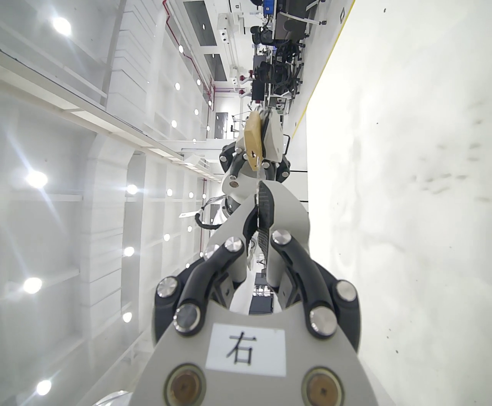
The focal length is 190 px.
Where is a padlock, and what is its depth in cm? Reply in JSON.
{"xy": [253, 140], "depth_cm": 16.5}
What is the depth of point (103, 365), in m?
2.901
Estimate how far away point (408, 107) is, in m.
0.182
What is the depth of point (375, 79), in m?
0.234
